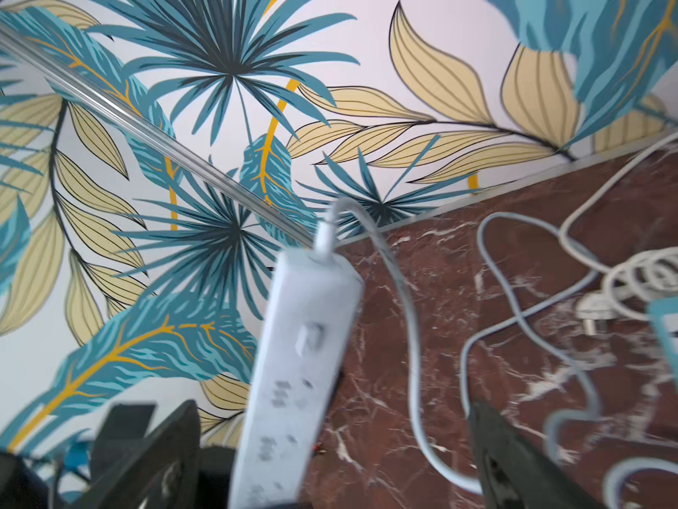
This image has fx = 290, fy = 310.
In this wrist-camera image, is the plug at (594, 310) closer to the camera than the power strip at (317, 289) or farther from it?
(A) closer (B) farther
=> (B)
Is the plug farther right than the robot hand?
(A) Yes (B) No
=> (A)
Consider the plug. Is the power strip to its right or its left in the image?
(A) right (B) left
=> (B)
